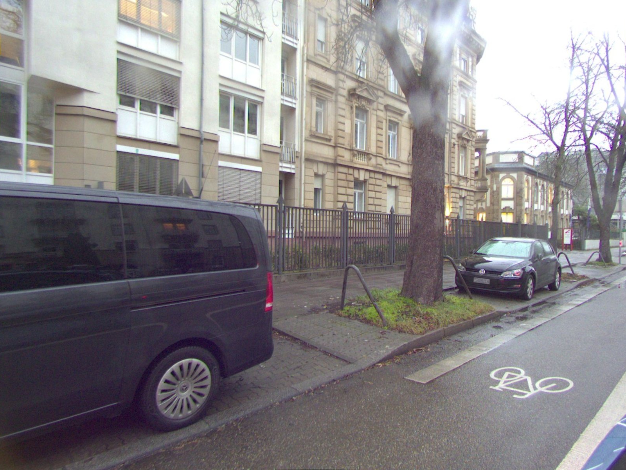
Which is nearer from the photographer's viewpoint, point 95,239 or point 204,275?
point 95,239

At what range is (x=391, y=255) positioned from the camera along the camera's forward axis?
13.7 m

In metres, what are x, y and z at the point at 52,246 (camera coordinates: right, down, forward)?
(-1.66, 0.07, 2.50)

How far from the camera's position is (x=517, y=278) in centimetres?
892

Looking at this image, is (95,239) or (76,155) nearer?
(95,239)

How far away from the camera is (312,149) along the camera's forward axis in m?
19.0

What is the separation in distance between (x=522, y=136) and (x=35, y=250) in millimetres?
15209

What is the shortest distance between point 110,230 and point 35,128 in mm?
14730

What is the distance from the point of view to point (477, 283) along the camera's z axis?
375 inches

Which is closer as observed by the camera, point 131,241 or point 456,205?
point 131,241

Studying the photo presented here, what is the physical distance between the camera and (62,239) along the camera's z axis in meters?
2.55

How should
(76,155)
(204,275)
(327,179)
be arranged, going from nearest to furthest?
(204,275)
(76,155)
(327,179)

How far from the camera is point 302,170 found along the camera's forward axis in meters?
18.5

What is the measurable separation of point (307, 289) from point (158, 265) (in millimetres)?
6213

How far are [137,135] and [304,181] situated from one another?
7.76m

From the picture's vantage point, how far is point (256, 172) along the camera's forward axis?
16.8m

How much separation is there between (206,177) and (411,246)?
10085 millimetres

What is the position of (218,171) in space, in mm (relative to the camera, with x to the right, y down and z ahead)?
(-3744, -2433, 15526)

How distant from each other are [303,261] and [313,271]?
0.40 meters

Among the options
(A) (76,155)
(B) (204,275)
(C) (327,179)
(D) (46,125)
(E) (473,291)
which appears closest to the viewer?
(B) (204,275)

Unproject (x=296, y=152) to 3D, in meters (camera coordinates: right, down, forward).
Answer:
(-0.77, -3.72, 18.23)

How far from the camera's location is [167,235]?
3.03 m

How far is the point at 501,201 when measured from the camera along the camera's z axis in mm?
40015
